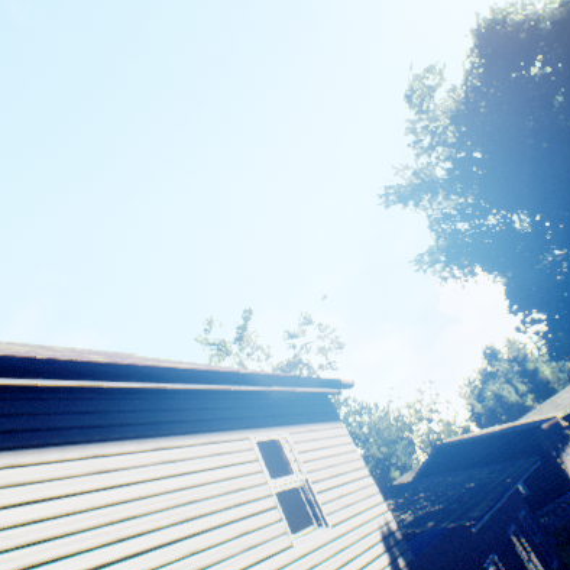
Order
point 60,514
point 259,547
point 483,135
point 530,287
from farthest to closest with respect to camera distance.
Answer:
point 530,287, point 483,135, point 259,547, point 60,514

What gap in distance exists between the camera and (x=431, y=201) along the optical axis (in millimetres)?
35951

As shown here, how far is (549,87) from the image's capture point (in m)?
24.9

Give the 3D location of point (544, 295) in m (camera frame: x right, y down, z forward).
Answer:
(17.74, 0.68, 29.88)

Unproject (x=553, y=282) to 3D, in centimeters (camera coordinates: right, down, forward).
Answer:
(1828, -20, 2966)

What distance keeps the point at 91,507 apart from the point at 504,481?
35.7 feet

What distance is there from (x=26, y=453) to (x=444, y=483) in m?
13.3

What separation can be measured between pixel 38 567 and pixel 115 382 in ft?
6.33

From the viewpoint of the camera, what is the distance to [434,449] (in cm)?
2882

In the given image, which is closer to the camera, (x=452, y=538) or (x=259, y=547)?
(x=259, y=547)

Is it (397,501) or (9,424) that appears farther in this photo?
(397,501)

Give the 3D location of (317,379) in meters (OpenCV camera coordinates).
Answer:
(0.68, 1.77, 9.10)

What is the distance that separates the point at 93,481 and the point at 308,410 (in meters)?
4.67

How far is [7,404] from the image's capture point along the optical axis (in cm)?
489

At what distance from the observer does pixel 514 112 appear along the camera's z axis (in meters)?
28.3

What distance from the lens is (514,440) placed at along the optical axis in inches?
1054

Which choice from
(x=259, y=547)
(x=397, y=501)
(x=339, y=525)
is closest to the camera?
(x=259, y=547)

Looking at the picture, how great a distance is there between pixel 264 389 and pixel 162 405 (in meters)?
2.11

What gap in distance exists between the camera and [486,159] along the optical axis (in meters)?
28.2

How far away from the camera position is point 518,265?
32.4 meters

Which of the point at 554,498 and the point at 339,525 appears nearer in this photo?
the point at 339,525

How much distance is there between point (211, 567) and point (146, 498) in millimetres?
1025

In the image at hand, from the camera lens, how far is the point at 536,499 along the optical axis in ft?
84.2
